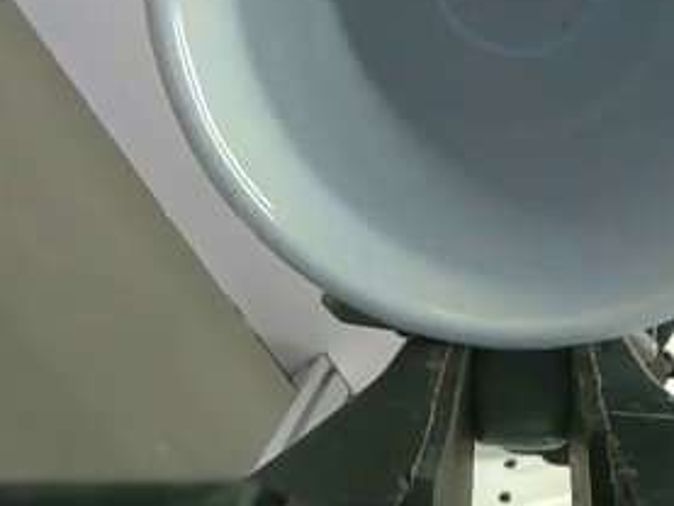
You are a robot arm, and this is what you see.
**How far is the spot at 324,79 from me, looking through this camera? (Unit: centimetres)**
13.6 cm

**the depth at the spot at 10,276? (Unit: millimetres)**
587 mm

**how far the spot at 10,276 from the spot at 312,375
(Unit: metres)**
0.304 m

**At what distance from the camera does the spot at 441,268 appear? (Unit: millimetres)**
129 mm

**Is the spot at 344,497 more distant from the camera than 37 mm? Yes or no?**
yes

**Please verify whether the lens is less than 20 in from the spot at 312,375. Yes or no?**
no

